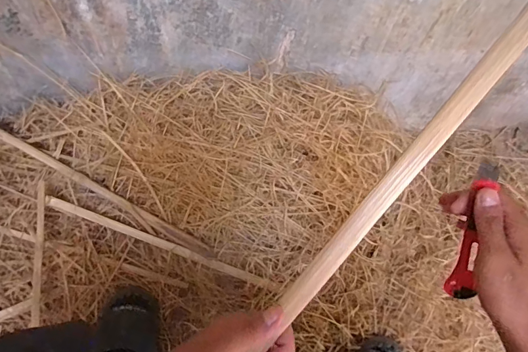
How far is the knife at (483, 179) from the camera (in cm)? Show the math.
Opposite edges: (488, 161), (458, 299)
Physical span across the line of sight ≈ 14.3 cm
Span in the image = √((488 − 458)² + (299 − 161)²) = 141 px
Focal length ≈ 380 px
Depth = focal length × physical span ÷ span in the image = 380 × 14.3 ÷ 141 = 38.5 cm
